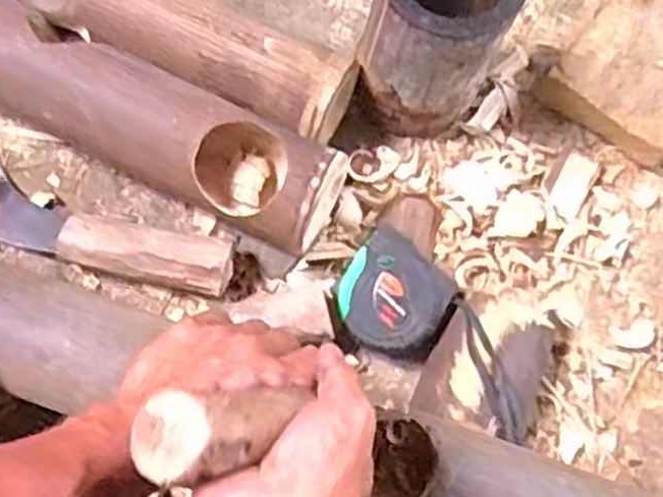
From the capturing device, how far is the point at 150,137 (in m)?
0.564

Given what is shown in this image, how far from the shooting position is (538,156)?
645mm

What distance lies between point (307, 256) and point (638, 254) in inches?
10.29

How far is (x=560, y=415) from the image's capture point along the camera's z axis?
600mm

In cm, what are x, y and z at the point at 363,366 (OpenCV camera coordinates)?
(2.4, 8.8, 60.4)

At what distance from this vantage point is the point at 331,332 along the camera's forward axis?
0.569m

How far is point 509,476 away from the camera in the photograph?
477 millimetres

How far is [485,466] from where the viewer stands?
1.571 feet

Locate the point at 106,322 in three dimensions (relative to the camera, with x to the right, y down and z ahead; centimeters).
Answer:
(-14.3, 4.7, 50.7)

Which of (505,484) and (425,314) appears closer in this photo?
(505,484)

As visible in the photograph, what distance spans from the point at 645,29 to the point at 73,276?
48.5 cm

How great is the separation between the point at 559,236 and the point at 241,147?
0.831 ft

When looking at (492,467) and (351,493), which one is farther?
(492,467)

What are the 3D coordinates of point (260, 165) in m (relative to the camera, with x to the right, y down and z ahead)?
(-0.053, -0.062, 0.603)

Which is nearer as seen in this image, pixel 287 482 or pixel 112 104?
pixel 287 482

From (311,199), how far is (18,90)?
0.232 meters

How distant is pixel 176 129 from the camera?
0.562 meters

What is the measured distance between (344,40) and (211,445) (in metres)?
0.415

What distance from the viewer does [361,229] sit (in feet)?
2.050

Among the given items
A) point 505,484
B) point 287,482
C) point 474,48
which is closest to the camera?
point 287,482

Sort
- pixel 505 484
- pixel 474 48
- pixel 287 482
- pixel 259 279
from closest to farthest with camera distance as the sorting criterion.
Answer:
pixel 287 482, pixel 505 484, pixel 474 48, pixel 259 279

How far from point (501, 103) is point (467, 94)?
0.055m

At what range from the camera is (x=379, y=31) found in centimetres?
56.5
